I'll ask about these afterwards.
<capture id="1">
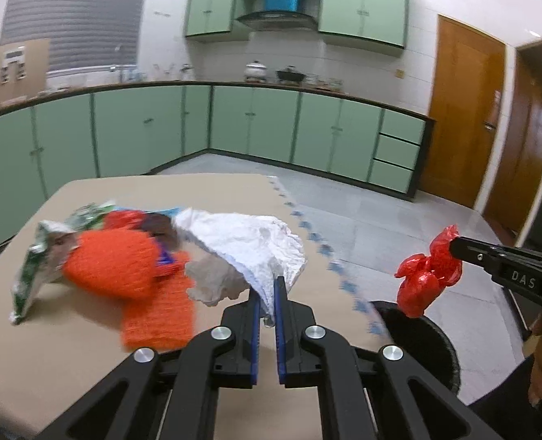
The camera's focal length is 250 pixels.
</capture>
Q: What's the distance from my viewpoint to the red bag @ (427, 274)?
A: 18.5 centimetres.
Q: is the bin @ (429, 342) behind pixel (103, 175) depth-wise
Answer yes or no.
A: No.
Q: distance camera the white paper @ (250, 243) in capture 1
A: 12.9 centimetres.
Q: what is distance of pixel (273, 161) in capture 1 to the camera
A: 236.0 centimetres.
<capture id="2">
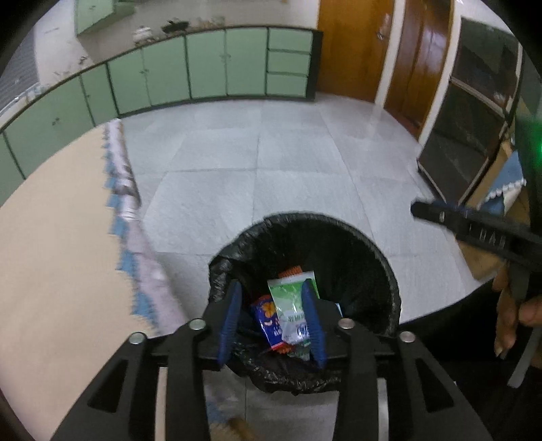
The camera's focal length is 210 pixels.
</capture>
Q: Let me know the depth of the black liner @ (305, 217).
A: 41.8 centimetres.
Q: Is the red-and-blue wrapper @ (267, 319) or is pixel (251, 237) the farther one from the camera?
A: The red-and-blue wrapper @ (267, 319).
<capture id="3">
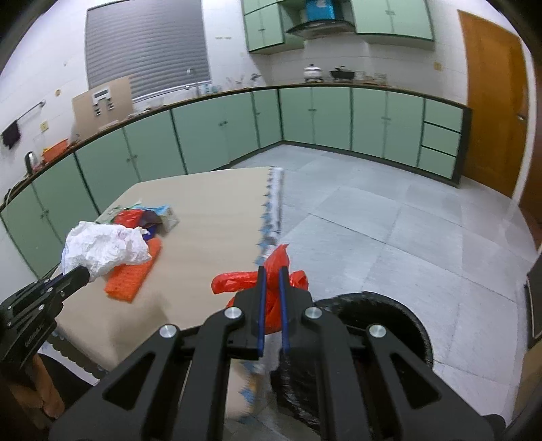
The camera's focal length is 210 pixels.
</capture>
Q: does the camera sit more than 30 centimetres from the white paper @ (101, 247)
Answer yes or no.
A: No.
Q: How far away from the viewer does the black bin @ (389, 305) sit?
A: 40.8 centimetres.
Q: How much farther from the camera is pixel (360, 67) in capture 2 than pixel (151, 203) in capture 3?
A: 120.1 centimetres.
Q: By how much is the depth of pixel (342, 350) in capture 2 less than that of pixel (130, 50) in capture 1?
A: 159.6 centimetres.
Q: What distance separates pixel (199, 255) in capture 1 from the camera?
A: 32.9 centimetres.
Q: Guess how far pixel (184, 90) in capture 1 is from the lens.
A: 191.6 centimetres.
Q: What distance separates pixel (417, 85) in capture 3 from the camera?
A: 146.4 centimetres.
